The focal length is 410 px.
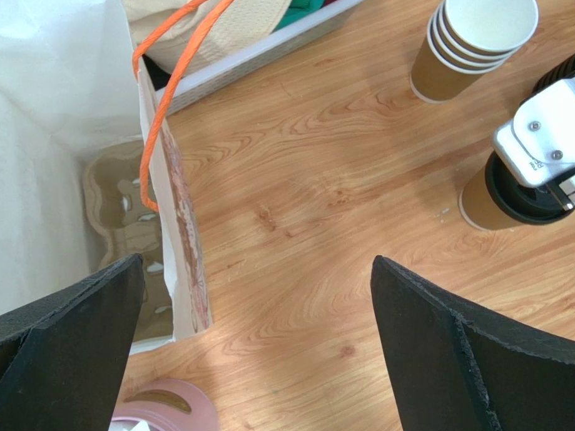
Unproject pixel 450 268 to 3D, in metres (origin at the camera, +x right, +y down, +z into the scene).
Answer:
(0.184, 0.060, 0.474)

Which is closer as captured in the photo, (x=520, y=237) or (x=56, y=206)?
(x=56, y=206)

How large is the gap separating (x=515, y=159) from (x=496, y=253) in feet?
0.890

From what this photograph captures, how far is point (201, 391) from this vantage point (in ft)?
1.391

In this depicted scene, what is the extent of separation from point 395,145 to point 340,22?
16.6 cm

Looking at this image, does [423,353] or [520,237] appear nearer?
[423,353]

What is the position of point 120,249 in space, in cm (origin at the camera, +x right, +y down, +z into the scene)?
(-17.6, 3.6, 41.5)

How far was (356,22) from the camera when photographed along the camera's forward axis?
53.6 centimetres

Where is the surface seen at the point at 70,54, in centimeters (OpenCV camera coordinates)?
(-15.2, -11.3, 27.2)

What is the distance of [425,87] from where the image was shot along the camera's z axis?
19.36 inches

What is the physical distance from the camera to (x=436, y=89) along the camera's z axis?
481 millimetres

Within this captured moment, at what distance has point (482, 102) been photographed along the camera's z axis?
0.523 meters

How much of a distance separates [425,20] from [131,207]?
0.443 meters

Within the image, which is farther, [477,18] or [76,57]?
[477,18]

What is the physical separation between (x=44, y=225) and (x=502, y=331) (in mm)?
341

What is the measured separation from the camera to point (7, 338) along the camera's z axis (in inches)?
2.71

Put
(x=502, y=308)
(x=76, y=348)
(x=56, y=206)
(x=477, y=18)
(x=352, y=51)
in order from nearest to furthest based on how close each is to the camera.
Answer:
(x=76, y=348) < (x=56, y=206) < (x=477, y=18) < (x=502, y=308) < (x=352, y=51)

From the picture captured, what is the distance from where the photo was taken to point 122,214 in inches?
17.00

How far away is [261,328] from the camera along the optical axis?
44.3 cm

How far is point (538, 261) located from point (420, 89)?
0.793ft

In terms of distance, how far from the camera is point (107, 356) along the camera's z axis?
109mm

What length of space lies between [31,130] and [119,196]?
0.127 meters

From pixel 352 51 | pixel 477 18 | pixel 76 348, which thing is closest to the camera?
pixel 76 348
